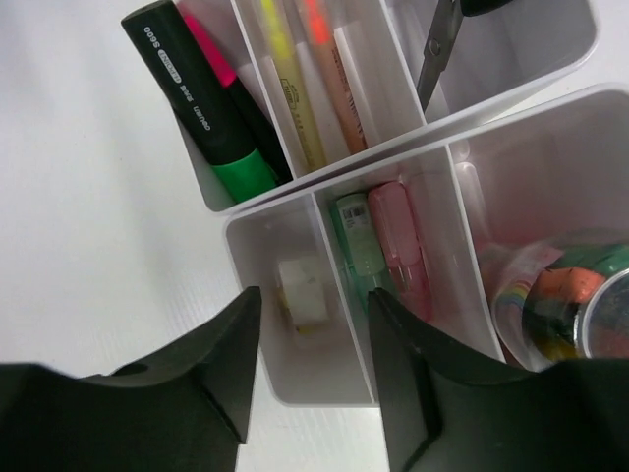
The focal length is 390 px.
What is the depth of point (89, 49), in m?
0.252
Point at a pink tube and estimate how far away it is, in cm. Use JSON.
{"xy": [398, 241], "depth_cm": 22.5}
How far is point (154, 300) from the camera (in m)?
0.261
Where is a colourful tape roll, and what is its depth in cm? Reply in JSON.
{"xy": [565, 296], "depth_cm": 9.6}
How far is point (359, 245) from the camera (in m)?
0.229
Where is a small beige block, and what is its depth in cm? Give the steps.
Pixel: (303, 293)
Edges: (297, 258), (308, 327)
Apparent size = √((308 - 297)² + (327 - 258)²) = 70 px
Real size ≈ 4.5 cm
Distance = focal length × real size / apparent size = 390 × 4.5 / 70 = 25.1 cm
